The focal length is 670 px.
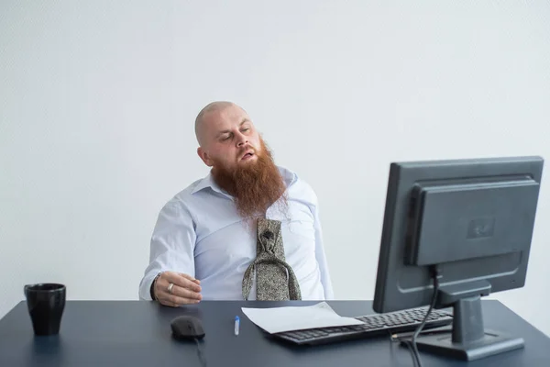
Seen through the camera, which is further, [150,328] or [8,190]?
[8,190]

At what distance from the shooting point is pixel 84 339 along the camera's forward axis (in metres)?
1.45

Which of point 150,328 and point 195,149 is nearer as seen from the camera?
point 150,328

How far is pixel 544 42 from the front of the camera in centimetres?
337

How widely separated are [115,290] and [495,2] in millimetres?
2307

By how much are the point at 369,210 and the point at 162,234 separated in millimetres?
1364

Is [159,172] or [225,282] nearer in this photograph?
[225,282]

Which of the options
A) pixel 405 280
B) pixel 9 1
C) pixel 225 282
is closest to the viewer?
pixel 405 280

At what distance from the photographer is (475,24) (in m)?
3.32

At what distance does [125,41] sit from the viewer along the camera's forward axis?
3.03 metres

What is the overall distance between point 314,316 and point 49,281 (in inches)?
73.8

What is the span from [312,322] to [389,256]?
12.8 inches

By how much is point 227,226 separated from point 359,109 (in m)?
1.21

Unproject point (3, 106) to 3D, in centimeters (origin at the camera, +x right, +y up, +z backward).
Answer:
(-120, 34, -297)

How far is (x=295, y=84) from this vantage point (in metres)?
3.19

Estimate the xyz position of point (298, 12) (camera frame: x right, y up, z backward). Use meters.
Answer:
(0.11, 0.81, -3.17)

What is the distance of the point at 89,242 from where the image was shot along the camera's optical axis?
3086mm

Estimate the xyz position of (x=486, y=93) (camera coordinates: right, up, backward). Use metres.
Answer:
(1.06, 0.45, -3.38)

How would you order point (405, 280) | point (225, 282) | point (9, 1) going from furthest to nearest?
1. point (9, 1)
2. point (225, 282)
3. point (405, 280)

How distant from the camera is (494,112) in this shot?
3391mm

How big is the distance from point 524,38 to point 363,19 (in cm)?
83

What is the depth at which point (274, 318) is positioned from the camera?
5.24ft

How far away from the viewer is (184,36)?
10.1ft
